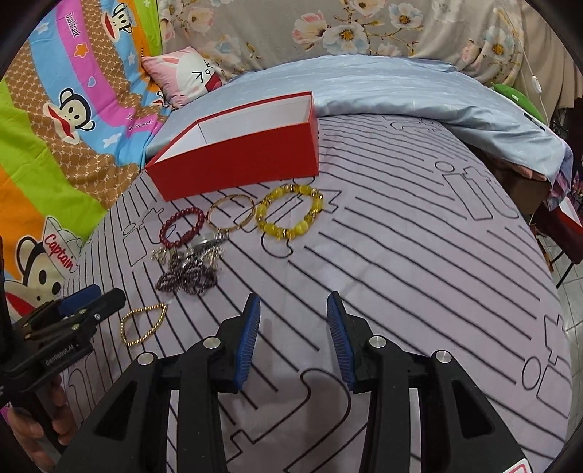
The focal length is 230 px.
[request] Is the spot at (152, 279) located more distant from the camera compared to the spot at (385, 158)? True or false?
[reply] false
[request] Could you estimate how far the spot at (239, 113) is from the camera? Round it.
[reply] 36 cm
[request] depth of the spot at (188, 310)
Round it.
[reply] 17 cm
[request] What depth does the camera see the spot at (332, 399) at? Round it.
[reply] 11 cm
